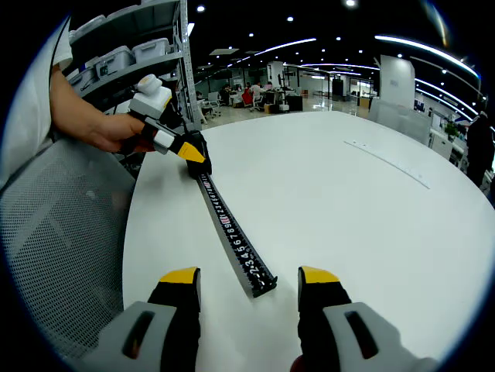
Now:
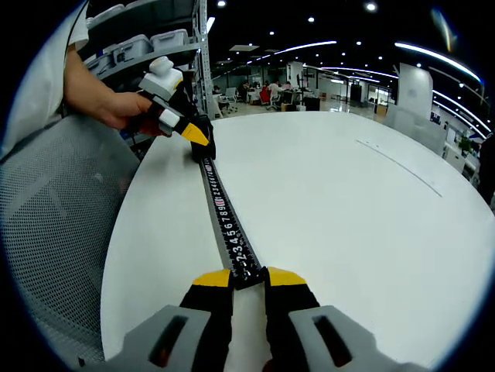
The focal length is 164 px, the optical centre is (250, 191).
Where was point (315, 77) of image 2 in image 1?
[296, 75]
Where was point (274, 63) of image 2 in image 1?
[254, 64]
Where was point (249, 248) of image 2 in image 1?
[259, 261]
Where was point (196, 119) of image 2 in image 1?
[190, 137]
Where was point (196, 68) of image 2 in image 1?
[178, 77]
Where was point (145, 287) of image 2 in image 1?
hidden
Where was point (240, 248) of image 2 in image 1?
[251, 262]
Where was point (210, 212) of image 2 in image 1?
[217, 230]
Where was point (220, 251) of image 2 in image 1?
[233, 266]
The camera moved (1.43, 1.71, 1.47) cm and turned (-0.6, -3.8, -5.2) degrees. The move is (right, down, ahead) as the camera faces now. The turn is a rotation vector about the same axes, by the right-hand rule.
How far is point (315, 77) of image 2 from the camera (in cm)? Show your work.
Same point in image 1: (296, 75)
Lens distortion: too large to triangulate
Depth ≈ 484.3 cm
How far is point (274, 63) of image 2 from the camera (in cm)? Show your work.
Same point in image 1: (254, 64)
Lens distortion: too large to triangulate
Depth ≈ 494.3 cm
